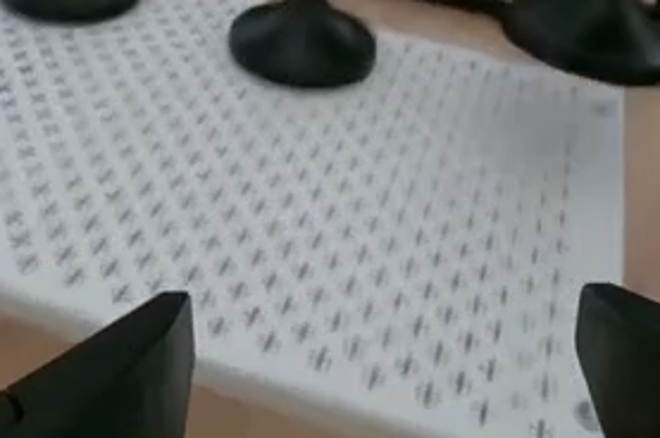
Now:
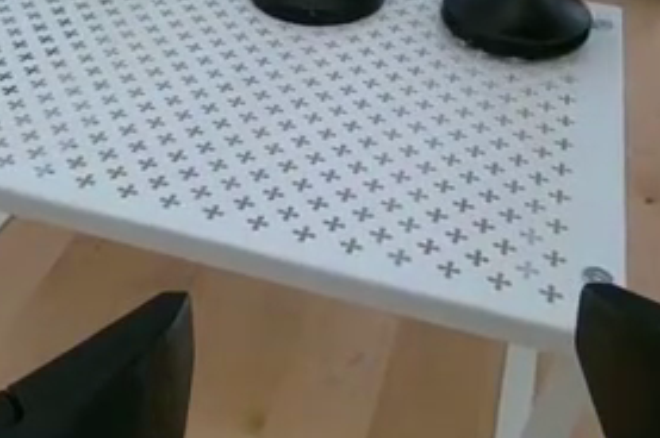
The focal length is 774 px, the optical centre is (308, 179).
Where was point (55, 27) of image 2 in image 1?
[15, 75]
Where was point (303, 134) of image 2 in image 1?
[277, 219]
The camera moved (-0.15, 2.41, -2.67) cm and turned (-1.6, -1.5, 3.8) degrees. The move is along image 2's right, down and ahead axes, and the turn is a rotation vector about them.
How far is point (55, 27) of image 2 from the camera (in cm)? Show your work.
Match in image 1: (15, 75)
Lens distortion: small
Without the rotation = (15, 75) rotated by (1.6, 1.5, -3.8) degrees = (30, 73)
Disparity in y = 73 - 27 = 46 px
Pixels from centre = 73 - 179 = -106 px
Depth = (focal length * move down - pixels from centre * move ahead) / disparity = (774 * 2.41 - (-106) * (-2.67)) / 46 = (1865.34 - 283.02) / 46 = 1582.32 / 46 = 34.4 cm
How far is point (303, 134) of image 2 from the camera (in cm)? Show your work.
Match in image 1: (277, 219)
Lens distortion: small
Without the rotation = (277, 219) rotated by (1.6, 1.5, -3.8) degrees = (299, 199)
Disparity in y = 199 - 134 = 65 px
Pixels from centre = 199 - 179 = 20 px
Depth = (focal length * move down - pixels from centre * move ahead) / disparity = (774 * 2.41 - 20 * (-2.67)) / 65 = (1865.34 - (-53.4)) / 65 = 1918.74 / 65 = 29.5 cm
